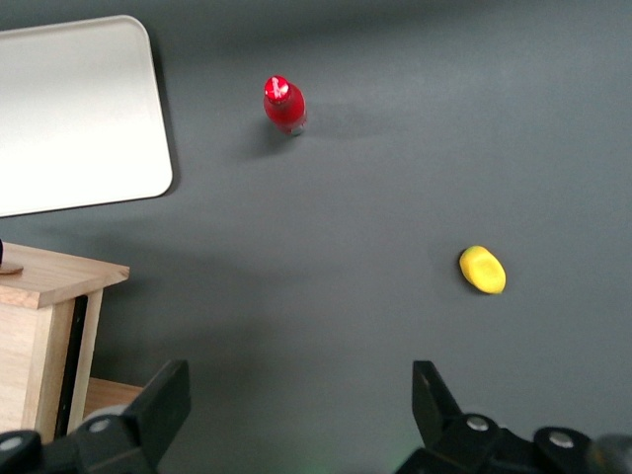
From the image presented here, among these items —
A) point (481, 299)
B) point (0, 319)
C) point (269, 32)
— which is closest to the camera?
point (0, 319)

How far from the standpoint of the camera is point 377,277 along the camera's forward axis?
624mm

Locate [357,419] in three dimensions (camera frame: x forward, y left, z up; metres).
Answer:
(0.654, -0.065, -0.314)

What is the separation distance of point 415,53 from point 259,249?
0.391 m

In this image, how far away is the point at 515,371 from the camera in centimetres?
64.6

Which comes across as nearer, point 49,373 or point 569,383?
point 49,373

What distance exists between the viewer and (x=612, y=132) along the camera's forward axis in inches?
23.61

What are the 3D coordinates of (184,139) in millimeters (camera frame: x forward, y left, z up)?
(595, 214, 154)

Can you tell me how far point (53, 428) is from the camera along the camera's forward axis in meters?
0.395

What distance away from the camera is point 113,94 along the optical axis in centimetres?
58.7

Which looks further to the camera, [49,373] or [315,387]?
[315,387]

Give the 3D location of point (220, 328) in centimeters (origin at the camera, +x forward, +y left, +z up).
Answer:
(63.2, 16.6, -15.1)

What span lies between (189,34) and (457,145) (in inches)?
17.71

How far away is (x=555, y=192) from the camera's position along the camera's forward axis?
61.0cm

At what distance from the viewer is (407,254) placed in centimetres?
62.0

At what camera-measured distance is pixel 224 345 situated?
636mm

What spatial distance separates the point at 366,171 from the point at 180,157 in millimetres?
295

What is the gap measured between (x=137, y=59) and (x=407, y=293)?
0.563 m

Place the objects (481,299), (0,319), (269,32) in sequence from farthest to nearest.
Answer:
(481,299), (269,32), (0,319)

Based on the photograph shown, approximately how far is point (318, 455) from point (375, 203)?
44.8cm

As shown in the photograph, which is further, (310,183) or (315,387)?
(315,387)

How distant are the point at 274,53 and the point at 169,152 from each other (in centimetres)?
22.4

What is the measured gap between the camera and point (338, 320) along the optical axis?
0.632 meters
